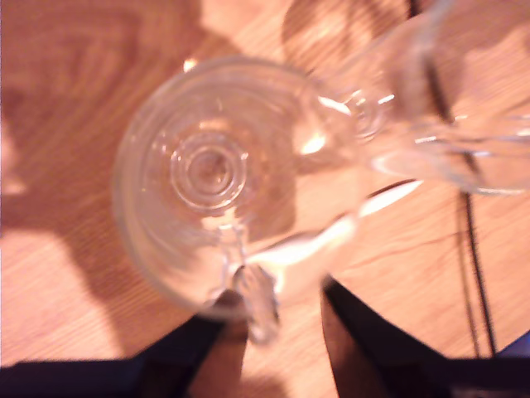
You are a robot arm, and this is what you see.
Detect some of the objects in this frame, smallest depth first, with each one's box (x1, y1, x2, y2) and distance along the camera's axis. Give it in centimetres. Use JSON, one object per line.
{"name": "clear drinking glass", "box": [113, 57, 366, 342], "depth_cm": 20.1}
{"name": "clear drinking glass", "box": [320, 0, 530, 194], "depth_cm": 23.0}
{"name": "thin black cable", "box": [462, 192, 497, 356], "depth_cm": 24.5}

